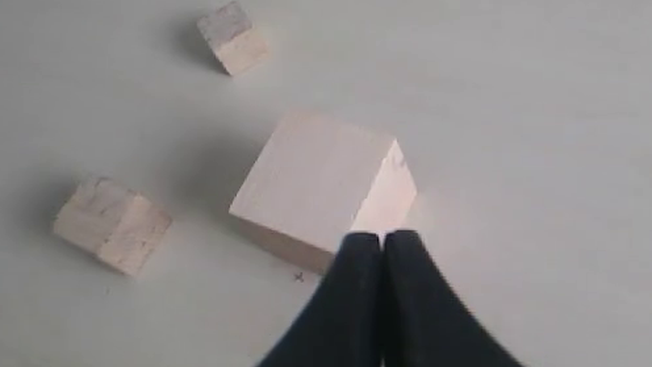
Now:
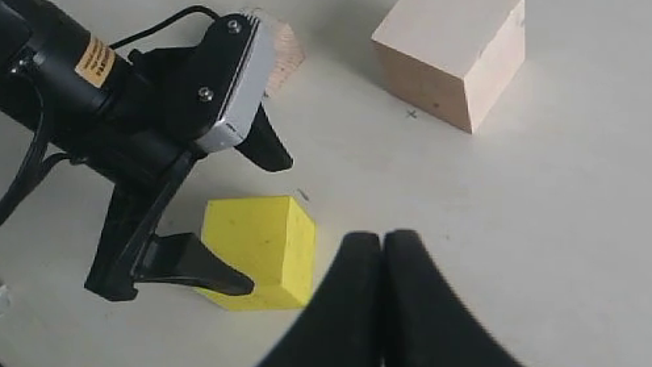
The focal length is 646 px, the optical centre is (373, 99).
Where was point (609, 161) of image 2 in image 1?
[520, 306]
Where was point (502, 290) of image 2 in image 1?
out of view
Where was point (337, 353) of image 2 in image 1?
on the gripper
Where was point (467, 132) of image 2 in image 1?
hidden
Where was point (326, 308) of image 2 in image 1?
on the gripper
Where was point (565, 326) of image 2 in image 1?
out of view
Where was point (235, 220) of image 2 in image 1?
out of view
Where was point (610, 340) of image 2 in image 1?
out of view
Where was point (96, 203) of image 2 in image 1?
out of view
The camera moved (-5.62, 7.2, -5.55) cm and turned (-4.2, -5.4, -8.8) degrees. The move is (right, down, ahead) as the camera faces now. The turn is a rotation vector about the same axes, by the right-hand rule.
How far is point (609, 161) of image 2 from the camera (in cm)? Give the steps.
Same point in image 1: (520, 306)
Lens distortion: small
Corrected for the turn = (520, 306) rotated by (4.2, 5.4, 8.8) degrees = (551, 284)
Disparity in y = 284 - 161 = 123 px
Pixels from centre = 284 - 99 = 185 px
Depth = (focal length * move down - pixels from centre * move ahead) / disparity = (646 * 7.2 - 185 * (-5.55)) / 123 = (4651.2 - (-1026.75)) / 123 = 5677.95 / 123 = 46.2 cm
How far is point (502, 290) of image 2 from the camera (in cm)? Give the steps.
Same point in image 1: out of view, so can't triangulate
Estimated depth ≈ 43.2 cm
